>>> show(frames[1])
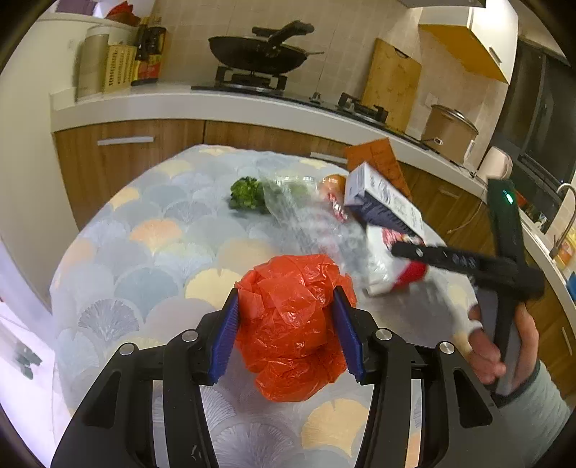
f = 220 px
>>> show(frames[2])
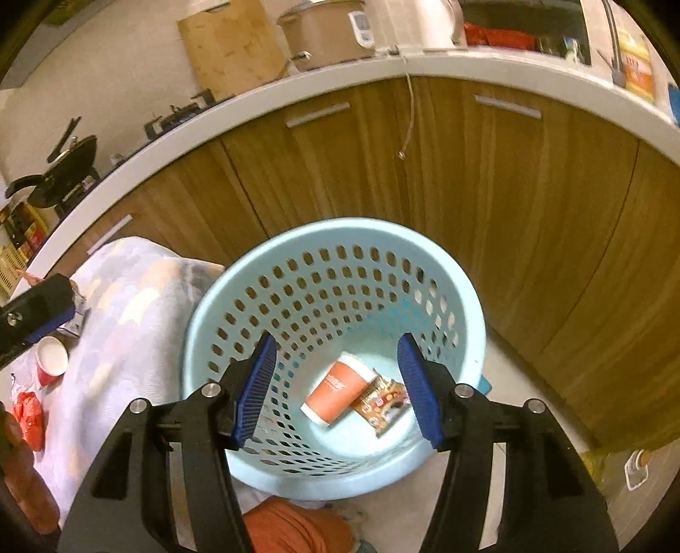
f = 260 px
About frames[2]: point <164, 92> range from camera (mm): 621
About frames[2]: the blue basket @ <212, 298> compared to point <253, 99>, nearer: blue basket @ <212, 298>
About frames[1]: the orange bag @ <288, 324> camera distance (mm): 97
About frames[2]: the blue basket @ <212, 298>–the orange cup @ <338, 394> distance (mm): 210
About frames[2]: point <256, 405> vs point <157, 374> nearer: point <256, 405>
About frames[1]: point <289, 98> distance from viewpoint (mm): 453
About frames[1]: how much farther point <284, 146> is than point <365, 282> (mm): 225
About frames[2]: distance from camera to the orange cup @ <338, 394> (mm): 340
